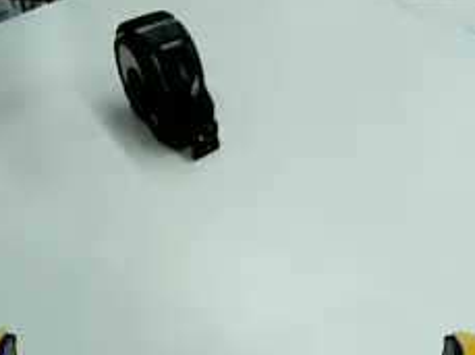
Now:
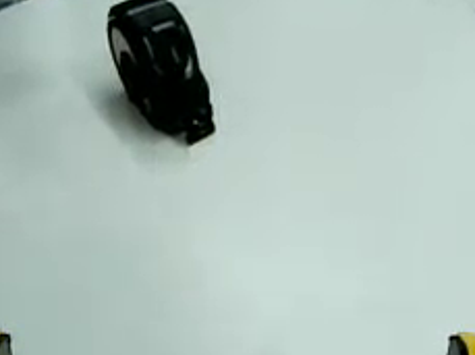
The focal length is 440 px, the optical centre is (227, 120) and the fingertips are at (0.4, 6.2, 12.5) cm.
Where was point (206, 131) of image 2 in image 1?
[211, 147]
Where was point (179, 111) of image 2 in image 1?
[185, 126]
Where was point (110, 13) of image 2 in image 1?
[118, 30]
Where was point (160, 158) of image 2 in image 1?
[165, 171]
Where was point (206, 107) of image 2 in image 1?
[212, 124]
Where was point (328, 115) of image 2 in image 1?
[328, 130]
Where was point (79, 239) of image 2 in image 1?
[86, 249]
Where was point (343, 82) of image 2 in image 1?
[342, 98]
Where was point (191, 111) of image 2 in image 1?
[198, 127]
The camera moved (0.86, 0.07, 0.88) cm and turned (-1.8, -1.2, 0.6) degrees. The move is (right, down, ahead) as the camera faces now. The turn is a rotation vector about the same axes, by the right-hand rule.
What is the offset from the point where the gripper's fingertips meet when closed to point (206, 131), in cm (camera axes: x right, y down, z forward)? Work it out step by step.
In image 1: (211, 147)
Lens distortion: too large to triangulate
Depth ≈ 29.6 cm
Right of the camera = (x - centre x) * depth / focal length = (206 - 227) * 29.6 / 440 = -1.4 cm
Down from the camera = (y - centre y) * depth / focal length = (131 - 120) * 29.6 / 440 = 0.7 cm
From the fingertips = (right, down, depth) - fingertips = (-1.4, 0.7, 29.6) - (0.4, 6.2, 12.5) = (-1.8, -5.5, 17.1) cm
Between the fingers? no
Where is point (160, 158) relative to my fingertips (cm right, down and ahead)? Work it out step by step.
In image 1: (165, 171)
Lens distortion: small
Corrected for the turn = (165, 171) rotated by (1.8, 1.2, -0.6) degrees = (175, 158)
Disparity in x = 175 - 160 = 15 px
Pixels from centre = 175 - 227 = -52 px
Depth = (focal length * move right - pixels from centre * move ahead) / disparity = (440 * 0.86 - (-52) * 0.88) / 15 = (378.4 - (-45.76)) / 15 = 424.16 / 15 = 28.3 cm
Right of the camera = (x - centre x) * depth / focal length = (160 - 227) * 28.3 / 440 = -4.3 cm
Down from the camera = (y - centre y) * depth / focal length = (158 - 120) * 28.3 / 440 = 2.4 cm
From the fingertips = (right, down, depth) - fingertips = (-4.3, 2.4, 28.3) - (0.4, 6.2, 12.5) = (-4.7, -3.8, 15.8) cm
Between the fingers? no
